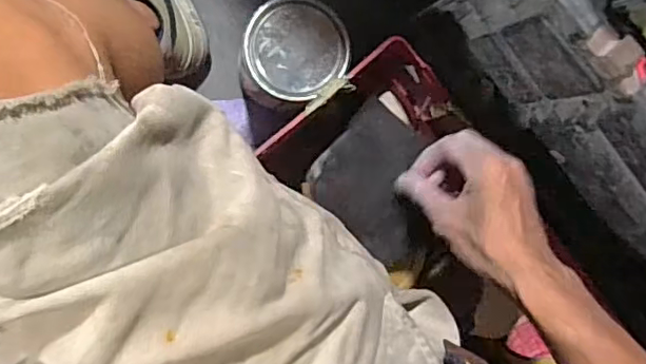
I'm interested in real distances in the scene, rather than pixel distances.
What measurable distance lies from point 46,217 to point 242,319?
9.0 cm

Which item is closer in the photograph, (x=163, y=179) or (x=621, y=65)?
(x=163, y=179)

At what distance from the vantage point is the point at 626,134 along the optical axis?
0.429 meters

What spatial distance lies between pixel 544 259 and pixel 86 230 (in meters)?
0.346

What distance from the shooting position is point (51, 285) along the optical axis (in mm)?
214

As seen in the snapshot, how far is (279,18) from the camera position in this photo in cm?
55.2

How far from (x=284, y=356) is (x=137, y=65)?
159 millimetres

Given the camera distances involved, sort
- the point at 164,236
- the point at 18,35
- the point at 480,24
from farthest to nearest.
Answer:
the point at 480,24, the point at 164,236, the point at 18,35

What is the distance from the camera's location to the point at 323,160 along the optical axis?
0.608 meters

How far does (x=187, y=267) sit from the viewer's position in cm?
23.1

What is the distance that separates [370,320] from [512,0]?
0.256m

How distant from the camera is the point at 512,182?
18.87 inches

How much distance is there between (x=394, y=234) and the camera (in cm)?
60.7

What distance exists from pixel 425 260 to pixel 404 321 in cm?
29.1

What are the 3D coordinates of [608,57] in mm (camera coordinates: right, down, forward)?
(171, -76, 372)

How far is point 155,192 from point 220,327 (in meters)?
0.060

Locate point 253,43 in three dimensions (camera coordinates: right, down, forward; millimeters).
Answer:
(-65, -129, 553)

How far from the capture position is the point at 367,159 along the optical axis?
1.956ft

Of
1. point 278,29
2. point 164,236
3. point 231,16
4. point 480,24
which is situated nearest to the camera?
point 164,236

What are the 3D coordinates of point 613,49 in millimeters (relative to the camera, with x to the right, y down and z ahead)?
(175, -82, 374)

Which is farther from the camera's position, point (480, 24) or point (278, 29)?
point (278, 29)

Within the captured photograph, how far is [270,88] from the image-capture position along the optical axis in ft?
1.816

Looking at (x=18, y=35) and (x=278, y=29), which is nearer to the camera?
(x=18, y=35)
